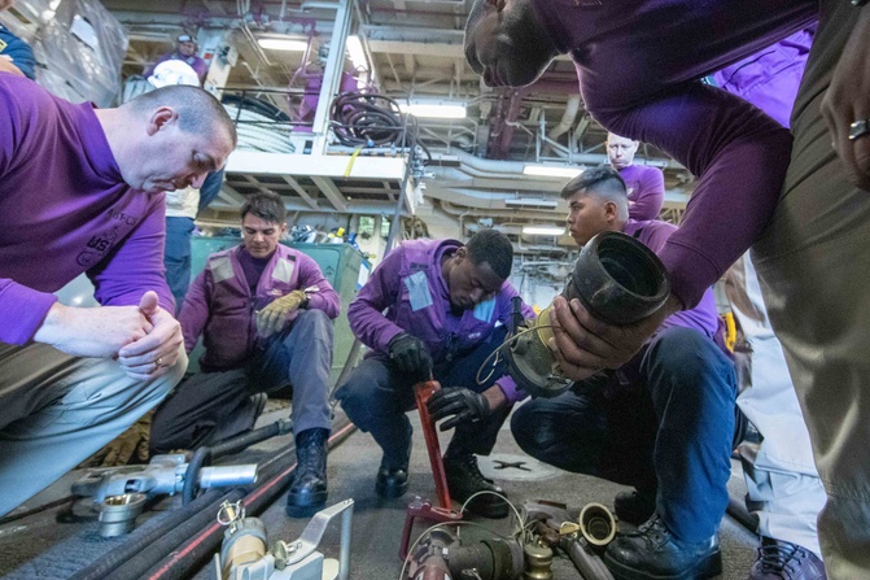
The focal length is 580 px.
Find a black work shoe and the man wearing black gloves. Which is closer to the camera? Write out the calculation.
Black work shoe: pixel (660, 558), depth ~ 132.4 cm
Man wearing black gloves: pixel (441, 347), depth ~ 218.2 cm
Compare the depths: 132.4 < 218.2
Answer: black work shoe
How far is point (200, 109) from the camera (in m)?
1.44
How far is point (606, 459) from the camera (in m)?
1.72
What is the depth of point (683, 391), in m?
1.42
